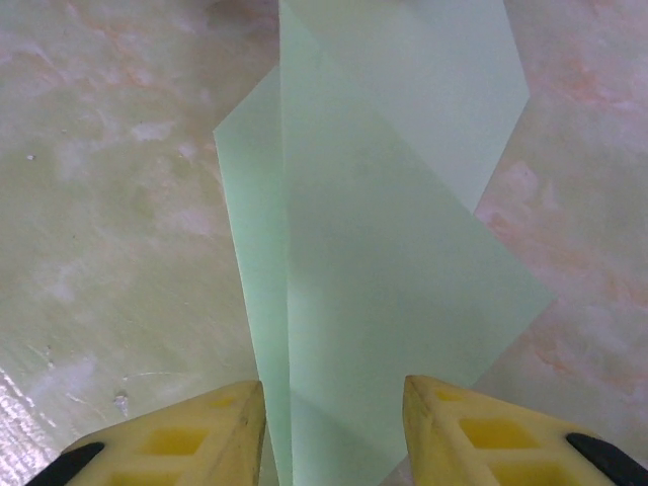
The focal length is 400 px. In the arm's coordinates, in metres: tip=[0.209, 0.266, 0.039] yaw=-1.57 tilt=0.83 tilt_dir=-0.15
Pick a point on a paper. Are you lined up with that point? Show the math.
Paper: pixel (248, 137)
Where the gripper would land if lowered straight down: (318, 399)
Offset right in the picture ≈ -0.026 m
Offset up in the picture ≈ 0.091 m
Picture right, in the arm's axes = (cos(yaw), sin(yaw)) = (cos(-1.57), sin(-1.57)) = (0.001, -1.000)
Picture up, in the arm's axes = (-sin(yaw), cos(yaw)) = (1.000, 0.001)
Move = offset right × picture right + offset up × picture up = -0.026 × (0.001, -1.000) + 0.091 × (1.000, 0.001) = (0.091, 0.026) m
Target = tip + move = (0.209, 0.266) + (0.091, 0.026) = (0.300, 0.292) m
Distance to move = √(0.091² + 0.026²) = 0.095 m
Lined up (within 0.02 m)? 0.095 ≥ 0.02, so no
